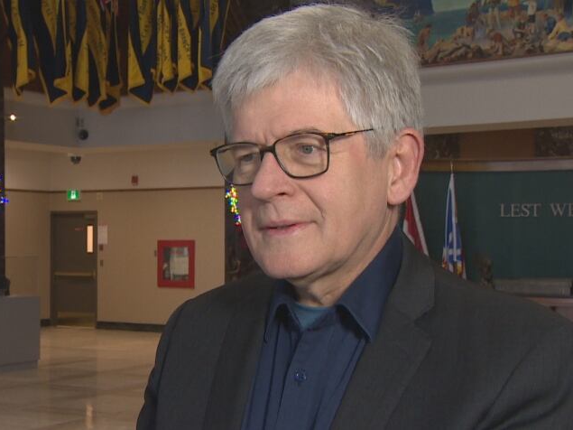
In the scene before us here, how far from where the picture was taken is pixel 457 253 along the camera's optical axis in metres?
12.8

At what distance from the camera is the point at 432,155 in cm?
1354

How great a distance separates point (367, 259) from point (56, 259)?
19.6 metres

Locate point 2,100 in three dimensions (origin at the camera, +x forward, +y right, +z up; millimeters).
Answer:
(14428, -4145, 1665)

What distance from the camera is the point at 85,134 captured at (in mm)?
16155

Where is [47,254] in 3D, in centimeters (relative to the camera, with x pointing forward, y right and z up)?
(2048, -495, -81)

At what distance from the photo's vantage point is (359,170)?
150 centimetres

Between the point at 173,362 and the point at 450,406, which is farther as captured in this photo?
the point at 173,362

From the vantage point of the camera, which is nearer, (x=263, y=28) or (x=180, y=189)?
(x=263, y=28)

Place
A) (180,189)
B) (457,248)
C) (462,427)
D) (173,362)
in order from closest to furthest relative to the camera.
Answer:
(462,427) → (173,362) → (457,248) → (180,189)

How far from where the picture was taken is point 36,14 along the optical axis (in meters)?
13.6

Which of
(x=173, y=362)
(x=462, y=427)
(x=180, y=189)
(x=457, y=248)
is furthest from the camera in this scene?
(x=180, y=189)

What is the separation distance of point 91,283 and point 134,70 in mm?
7261

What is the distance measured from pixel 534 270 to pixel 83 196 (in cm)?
1023

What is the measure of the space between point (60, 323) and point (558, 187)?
38.2ft

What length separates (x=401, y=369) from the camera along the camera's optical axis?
1.50 meters

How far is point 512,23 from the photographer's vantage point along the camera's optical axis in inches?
442

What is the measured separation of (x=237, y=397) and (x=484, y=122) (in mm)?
10374

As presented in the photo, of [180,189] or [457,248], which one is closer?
[457,248]

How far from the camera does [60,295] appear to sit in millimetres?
20478

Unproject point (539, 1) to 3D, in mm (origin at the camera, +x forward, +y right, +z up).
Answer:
(11169, 2880, 2433)

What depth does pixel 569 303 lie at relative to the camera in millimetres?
10922

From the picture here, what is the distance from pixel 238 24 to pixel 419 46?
3011mm
